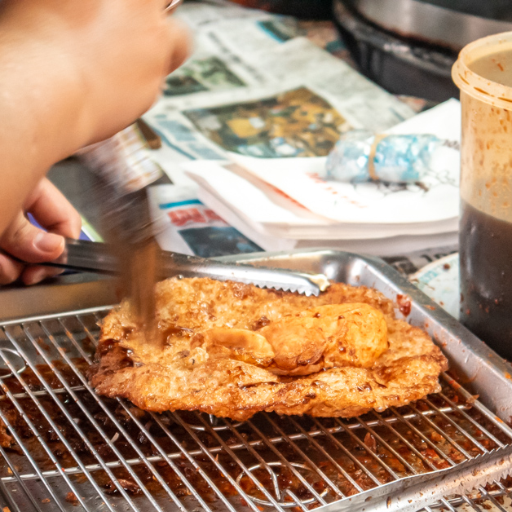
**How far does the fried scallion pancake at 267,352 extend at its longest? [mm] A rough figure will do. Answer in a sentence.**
I'd guess 171 millimetres.

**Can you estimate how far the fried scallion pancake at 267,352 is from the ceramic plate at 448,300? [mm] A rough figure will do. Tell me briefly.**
approx 167 millimetres

